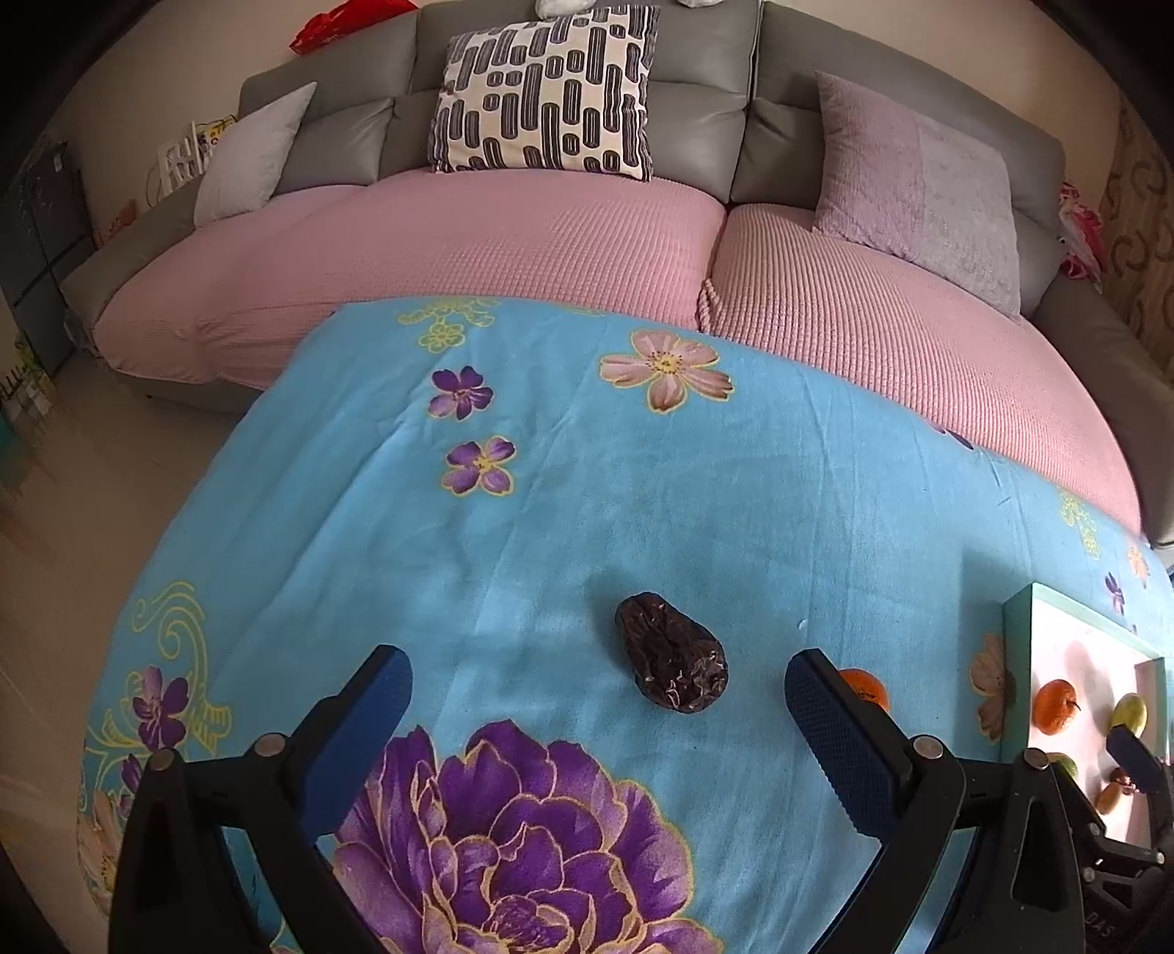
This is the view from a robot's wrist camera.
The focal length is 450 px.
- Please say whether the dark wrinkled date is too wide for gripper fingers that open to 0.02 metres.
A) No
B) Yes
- B) Yes
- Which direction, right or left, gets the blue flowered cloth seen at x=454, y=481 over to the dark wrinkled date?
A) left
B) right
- B) right
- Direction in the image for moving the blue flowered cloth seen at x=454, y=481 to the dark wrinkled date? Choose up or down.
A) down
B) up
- A) down
